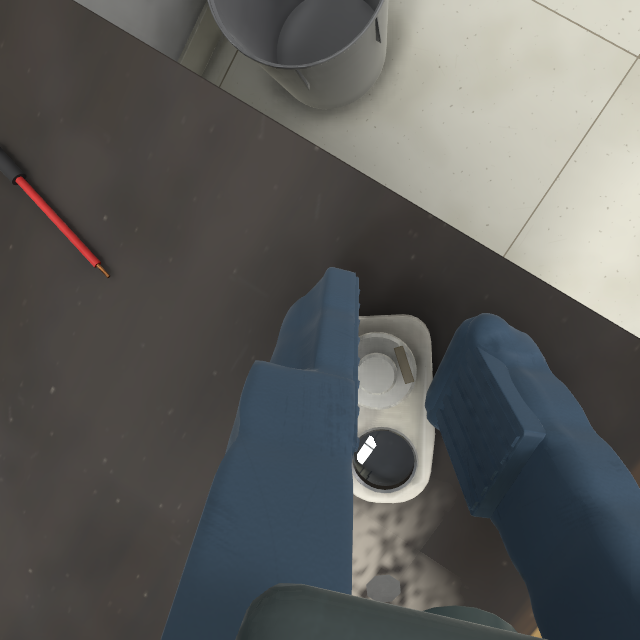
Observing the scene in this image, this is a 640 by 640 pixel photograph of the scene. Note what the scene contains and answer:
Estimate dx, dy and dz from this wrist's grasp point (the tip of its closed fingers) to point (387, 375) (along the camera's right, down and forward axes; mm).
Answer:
(13, 17, 6)

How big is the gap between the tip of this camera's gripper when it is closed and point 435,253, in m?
0.039

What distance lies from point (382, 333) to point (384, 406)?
0.024 metres

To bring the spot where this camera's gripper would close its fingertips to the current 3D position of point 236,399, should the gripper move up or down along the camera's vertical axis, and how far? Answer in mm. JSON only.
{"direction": "down", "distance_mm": 28}

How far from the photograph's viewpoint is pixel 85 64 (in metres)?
0.177

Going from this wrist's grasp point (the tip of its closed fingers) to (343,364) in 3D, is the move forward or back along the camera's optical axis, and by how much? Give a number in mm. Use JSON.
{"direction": "back", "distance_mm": 48}

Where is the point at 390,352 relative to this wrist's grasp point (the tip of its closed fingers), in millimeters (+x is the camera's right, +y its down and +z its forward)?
(14, 10, 8)

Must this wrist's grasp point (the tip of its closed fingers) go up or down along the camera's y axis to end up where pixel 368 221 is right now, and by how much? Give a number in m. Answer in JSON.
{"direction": "up", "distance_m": 0.033}

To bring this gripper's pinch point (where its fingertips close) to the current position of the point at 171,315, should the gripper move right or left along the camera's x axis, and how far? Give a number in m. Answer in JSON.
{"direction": "left", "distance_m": 0.062}

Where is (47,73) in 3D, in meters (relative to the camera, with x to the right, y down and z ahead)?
(-0.097, -0.088, 0.180)

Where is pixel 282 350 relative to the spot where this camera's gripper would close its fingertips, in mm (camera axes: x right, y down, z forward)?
(-17, 7, -33)

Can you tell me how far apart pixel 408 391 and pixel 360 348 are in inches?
0.80

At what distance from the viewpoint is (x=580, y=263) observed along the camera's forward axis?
858mm

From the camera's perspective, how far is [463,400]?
0.423 ft

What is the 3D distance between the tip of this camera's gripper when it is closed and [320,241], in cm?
3.4

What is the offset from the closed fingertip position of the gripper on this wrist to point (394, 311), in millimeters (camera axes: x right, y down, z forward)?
(17, -3, 18)

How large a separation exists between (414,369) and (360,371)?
0.017 metres

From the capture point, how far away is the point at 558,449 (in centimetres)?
10.1

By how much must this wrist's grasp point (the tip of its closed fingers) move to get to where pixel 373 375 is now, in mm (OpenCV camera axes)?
(9, 17, 6)

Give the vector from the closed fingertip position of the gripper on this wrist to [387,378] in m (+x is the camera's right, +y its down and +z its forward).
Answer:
(0.013, 0.018, 0.006)
